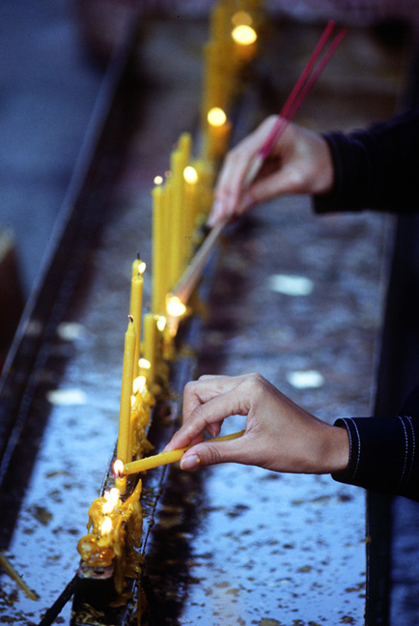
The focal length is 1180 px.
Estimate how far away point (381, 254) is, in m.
1.460
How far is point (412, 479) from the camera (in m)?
0.921
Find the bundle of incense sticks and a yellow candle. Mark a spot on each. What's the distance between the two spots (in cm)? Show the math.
Bundle of incense sticks: pixel (264, 151), depth: about 120.0 cm
Yellow candle: pixel (126, 401), depth: about 86.8 cm
Offset across the image: about 25.6 cm
Depth offset = 120.0 - 86.8 = 33.2 cm
Total distance = sqrt(offset across the image^2 + depth offset^2) = sqrt(25.6^2 + 33.2^2) = 41.9 cm
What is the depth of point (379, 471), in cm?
90.9
